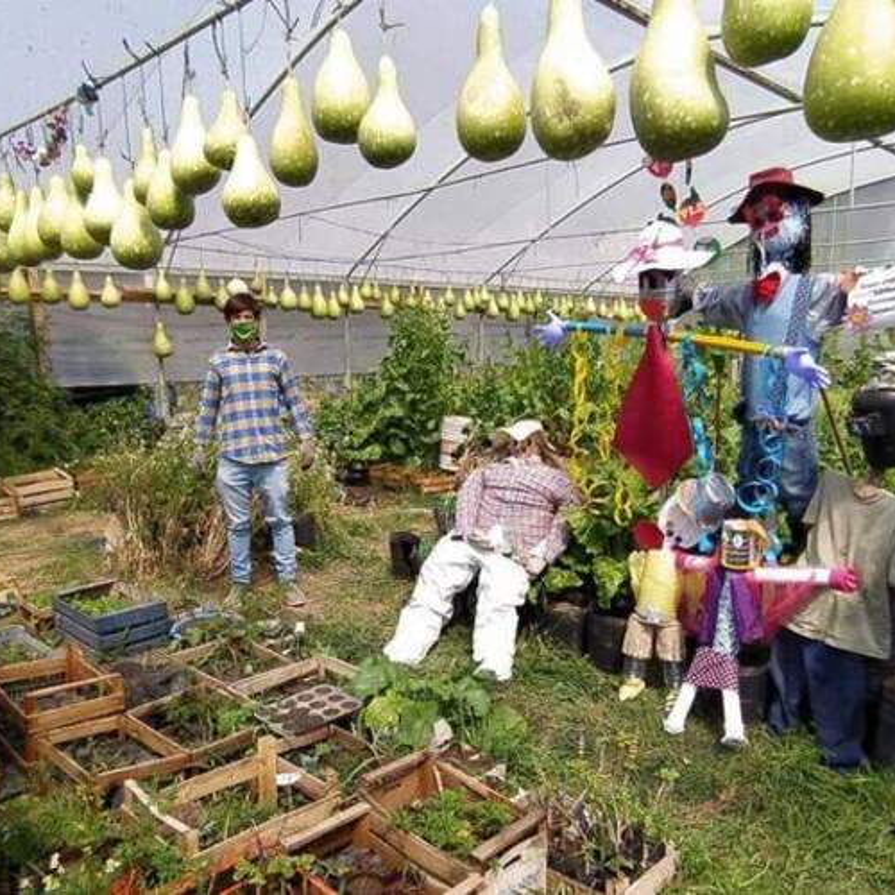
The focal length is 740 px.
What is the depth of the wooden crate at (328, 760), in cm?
278.7
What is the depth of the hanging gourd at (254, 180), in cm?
235.5
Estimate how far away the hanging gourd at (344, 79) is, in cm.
220.3
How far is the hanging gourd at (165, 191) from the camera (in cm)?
264.1
